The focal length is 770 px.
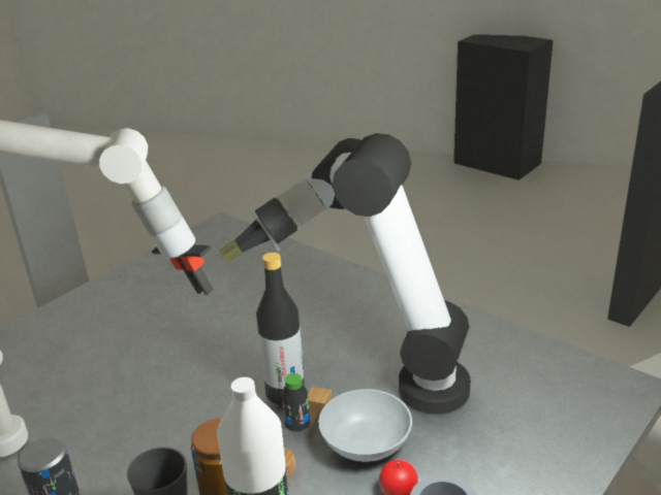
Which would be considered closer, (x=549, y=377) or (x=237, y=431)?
(x=237, y=431)

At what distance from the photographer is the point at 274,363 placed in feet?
4.55

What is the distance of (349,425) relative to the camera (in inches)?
53.86

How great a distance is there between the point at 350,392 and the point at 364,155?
0.44 m

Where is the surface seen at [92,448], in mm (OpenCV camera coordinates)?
(-423, 357, 1362)

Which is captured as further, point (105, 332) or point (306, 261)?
point (306, 261)

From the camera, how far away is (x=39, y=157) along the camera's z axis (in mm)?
1113

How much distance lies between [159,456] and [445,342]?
1.660 feet

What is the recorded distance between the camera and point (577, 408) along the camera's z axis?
1.39 m

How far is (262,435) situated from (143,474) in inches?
11.51

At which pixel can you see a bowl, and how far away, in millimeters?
(365, 424), 1371 millimeters

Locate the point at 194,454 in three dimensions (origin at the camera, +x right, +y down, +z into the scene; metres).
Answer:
(-0.210, 0.319, 1.183)

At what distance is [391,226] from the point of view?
4.124 feet

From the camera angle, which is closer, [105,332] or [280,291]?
[280,291]

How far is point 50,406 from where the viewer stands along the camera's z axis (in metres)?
1.46

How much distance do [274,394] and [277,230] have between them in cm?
30.6

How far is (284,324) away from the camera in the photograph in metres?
1.34

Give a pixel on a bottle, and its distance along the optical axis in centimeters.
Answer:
[278,331], 134.9 centimeters

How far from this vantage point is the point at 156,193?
116.1cm
